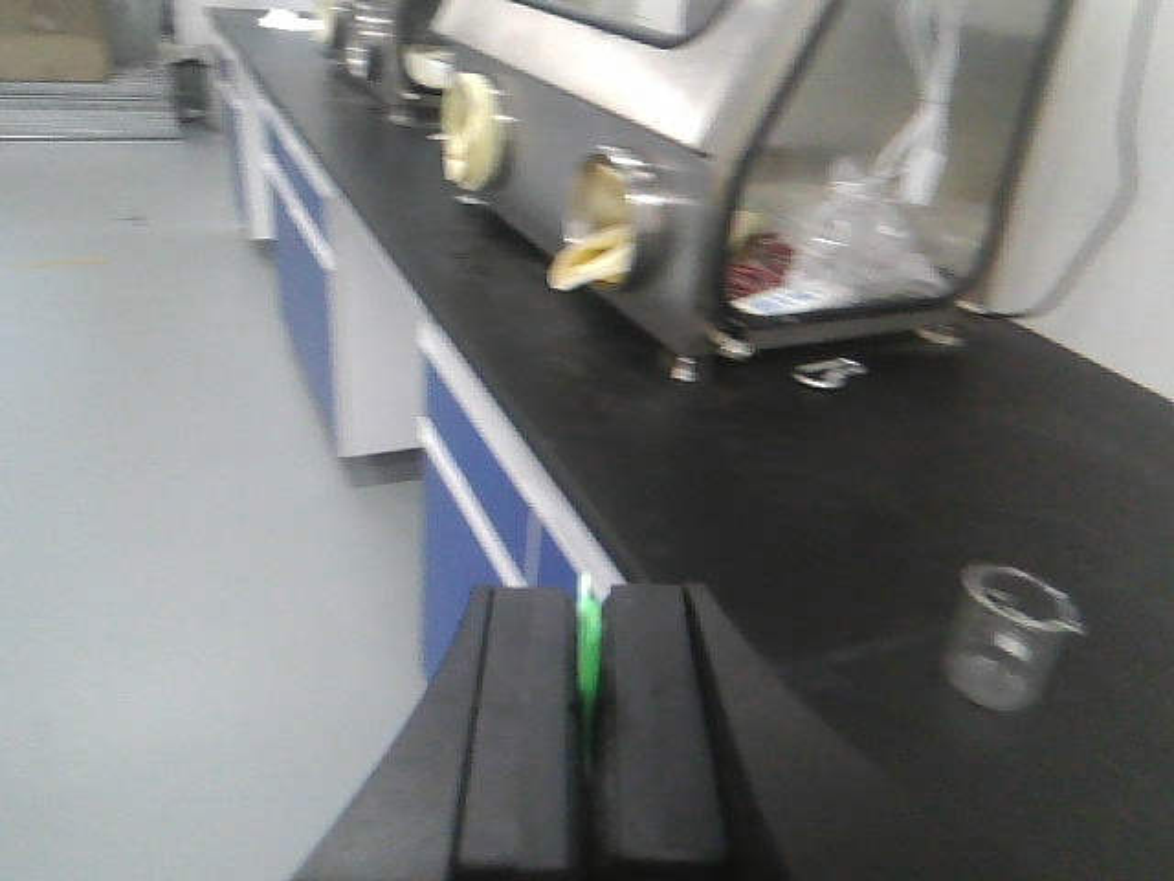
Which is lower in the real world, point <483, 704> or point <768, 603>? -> point <768, 603>
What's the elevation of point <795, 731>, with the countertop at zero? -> about 34 cm
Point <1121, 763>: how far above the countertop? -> about 0 cm
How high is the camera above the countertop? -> about 41 cm
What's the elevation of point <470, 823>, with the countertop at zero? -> about 34 cm
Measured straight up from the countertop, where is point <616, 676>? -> about 33 cm
